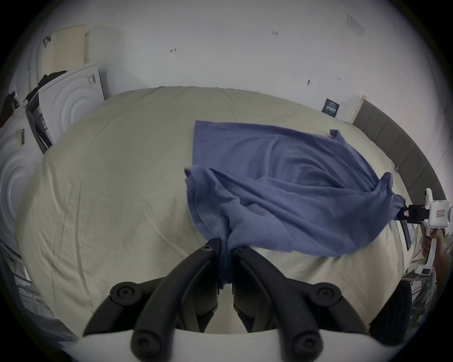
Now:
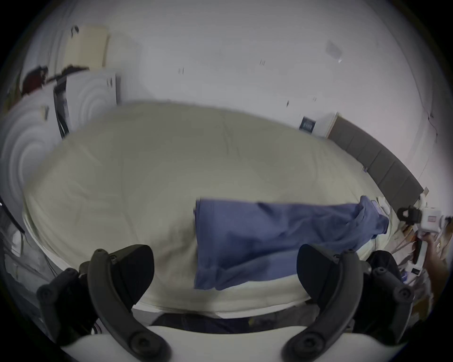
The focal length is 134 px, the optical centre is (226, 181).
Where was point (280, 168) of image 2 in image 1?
hidden
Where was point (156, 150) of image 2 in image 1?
[125, 168]
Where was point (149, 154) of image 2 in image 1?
[115, 177]
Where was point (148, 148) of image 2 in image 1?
[116, 163]
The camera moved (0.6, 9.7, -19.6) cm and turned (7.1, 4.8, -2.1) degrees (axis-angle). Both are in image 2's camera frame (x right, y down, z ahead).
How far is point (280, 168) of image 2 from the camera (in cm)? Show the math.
Same point in image 1: hidden, so can't triangulate
Depth ≈ 47.1 cm
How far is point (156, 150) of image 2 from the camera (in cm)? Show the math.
Same point in image 1: (125, 168)
Lens distortion: too large to triangulate
Depth ≈ 41.4 cm
